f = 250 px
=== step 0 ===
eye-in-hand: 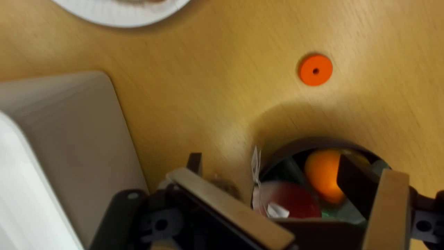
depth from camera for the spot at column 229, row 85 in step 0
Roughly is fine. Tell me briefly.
31 cm or so.
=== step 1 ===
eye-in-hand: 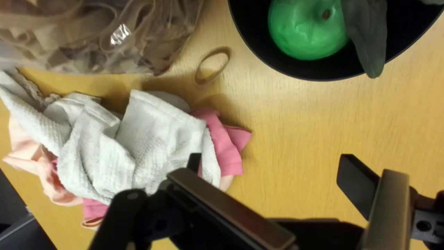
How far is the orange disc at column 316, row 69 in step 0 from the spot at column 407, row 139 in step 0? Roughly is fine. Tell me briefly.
About 15 cm apart.
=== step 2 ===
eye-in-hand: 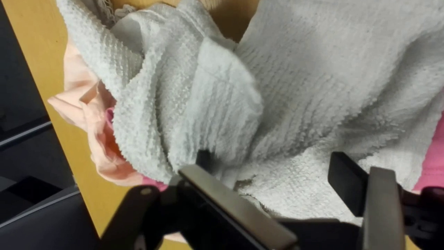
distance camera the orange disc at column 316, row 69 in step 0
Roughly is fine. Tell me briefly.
29 cm.
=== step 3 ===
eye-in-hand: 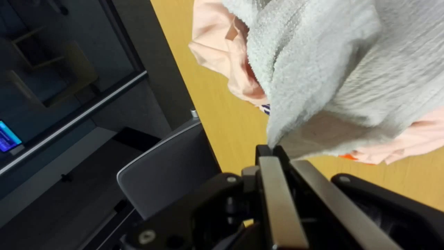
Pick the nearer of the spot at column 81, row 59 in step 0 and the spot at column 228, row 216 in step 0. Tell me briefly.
I'd say the spot at column 228, row 216 in step 0.
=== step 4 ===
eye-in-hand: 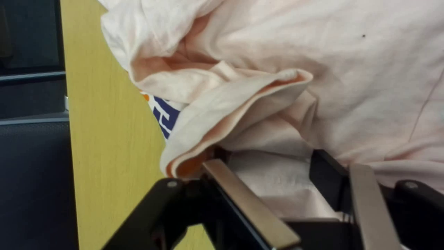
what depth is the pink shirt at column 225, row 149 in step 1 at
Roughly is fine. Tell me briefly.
Its depth is about 33 cm.
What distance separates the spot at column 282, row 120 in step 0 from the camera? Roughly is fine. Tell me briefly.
Maybe 32 cm.
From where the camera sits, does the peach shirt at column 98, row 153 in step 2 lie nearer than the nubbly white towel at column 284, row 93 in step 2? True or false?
False
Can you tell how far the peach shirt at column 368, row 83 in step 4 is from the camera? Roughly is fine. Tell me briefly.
It's about 14 cm away.
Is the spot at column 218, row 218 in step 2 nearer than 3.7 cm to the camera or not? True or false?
False
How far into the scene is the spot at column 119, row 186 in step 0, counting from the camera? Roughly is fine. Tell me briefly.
Around 28 cm.
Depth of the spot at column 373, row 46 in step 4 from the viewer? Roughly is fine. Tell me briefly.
Close to 13 cm.
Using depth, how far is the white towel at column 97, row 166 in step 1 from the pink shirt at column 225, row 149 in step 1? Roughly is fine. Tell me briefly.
They're about 16 cm apart.
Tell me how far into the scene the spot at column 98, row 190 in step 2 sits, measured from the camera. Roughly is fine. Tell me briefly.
Its depth is about 41 cm.
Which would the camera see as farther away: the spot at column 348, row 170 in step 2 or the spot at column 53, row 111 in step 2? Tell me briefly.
The spot at column 53, row 111 in step 2 is the farther one.
